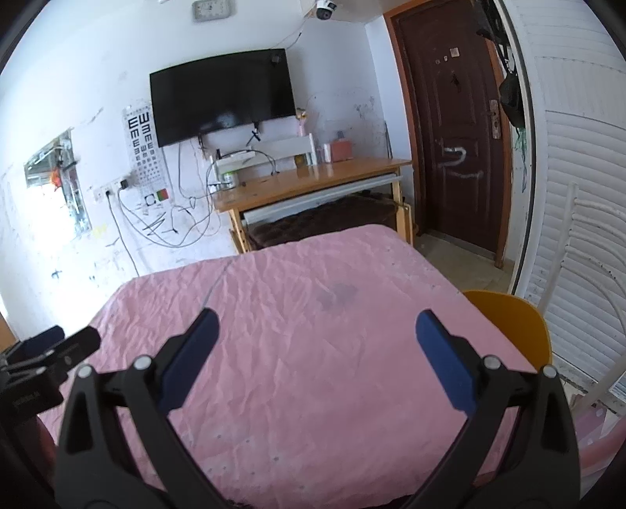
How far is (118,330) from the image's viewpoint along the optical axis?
0.842 feet

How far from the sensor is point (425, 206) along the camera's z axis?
6.554 feet

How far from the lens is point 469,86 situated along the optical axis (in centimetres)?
114.3

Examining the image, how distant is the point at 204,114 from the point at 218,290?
57.32 inches

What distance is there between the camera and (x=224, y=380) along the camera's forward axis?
186 mm

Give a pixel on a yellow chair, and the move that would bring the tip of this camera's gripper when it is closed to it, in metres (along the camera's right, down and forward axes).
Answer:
[513,325], offset (0.383, 0.117, 0.207)

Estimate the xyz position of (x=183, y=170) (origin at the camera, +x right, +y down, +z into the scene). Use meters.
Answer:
(-0.900, -0.516, 1.389)

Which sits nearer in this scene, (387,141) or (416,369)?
(416,369)

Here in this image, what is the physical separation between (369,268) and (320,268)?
2.76 inches

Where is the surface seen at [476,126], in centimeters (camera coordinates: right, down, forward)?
(111.6, -84.0, 125.3)

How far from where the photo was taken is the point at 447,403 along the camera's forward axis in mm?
131

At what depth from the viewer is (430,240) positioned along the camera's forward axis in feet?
6.387

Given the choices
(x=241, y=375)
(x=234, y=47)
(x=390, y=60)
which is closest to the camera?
(x=241, y=375)

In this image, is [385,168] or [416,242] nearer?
[385,168]

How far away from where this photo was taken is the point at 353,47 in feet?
5.179

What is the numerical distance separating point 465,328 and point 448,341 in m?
0.157

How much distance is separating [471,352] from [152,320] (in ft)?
1.233

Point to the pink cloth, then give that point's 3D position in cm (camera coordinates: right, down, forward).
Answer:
[313, 313], at (-0.4, 7.4, 26.1)

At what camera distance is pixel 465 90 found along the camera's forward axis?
1.189 meters
